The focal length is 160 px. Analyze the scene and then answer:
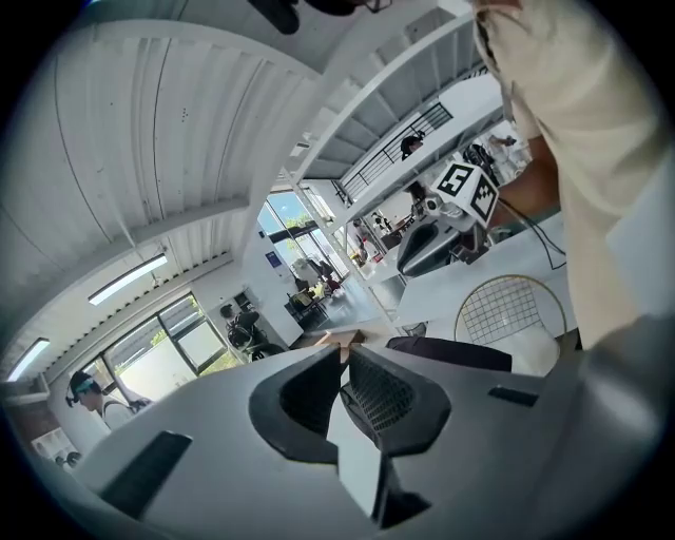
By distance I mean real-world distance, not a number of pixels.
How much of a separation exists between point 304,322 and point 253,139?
3626mm

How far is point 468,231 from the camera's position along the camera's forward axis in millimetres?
194

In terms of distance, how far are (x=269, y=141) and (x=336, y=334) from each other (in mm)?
2910

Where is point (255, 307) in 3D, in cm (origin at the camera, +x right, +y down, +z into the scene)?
(-184.5, 85.4, 315.5)

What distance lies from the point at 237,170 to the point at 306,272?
3304mm

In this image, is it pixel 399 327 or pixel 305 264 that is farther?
pixel 305 264

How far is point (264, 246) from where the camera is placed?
4143 mm

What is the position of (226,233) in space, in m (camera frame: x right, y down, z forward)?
(-2.238, -0.674, 2.679)

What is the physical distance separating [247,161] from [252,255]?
2.670 meters

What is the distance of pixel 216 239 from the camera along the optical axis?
8.574ft

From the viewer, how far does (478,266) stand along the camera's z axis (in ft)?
3.084

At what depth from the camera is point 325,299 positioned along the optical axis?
181.43 inches

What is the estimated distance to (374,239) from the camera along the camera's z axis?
1.465 meters

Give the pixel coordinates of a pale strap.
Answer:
[357,464]

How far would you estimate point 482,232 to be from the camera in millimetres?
198

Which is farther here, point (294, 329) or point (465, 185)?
point (294, 329)

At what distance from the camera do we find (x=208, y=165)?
123.7cm
